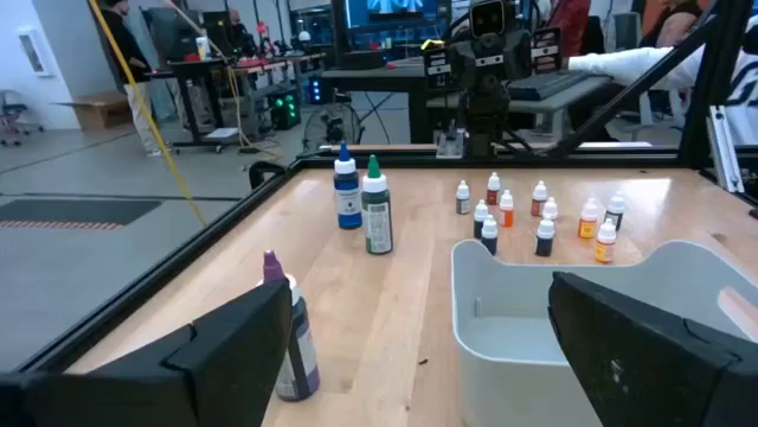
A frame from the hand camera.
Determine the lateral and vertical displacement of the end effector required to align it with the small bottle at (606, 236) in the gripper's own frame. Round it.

0.22 m to the right; 0.10 m down

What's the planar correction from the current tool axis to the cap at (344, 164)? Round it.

0.06 m to the left; 0.05 m down

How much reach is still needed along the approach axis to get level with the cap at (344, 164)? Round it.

0.38 m

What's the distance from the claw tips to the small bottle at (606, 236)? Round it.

0.36 m

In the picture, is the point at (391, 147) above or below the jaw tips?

above

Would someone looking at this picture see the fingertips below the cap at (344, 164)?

yes

